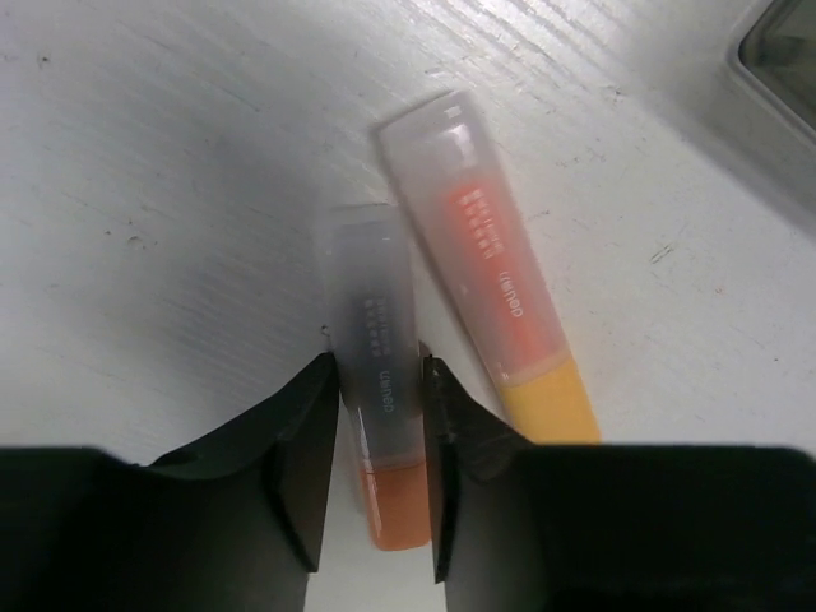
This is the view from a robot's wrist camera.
claw tip to the orange-capped highlighter at (446, 172) distance	60 millimeters
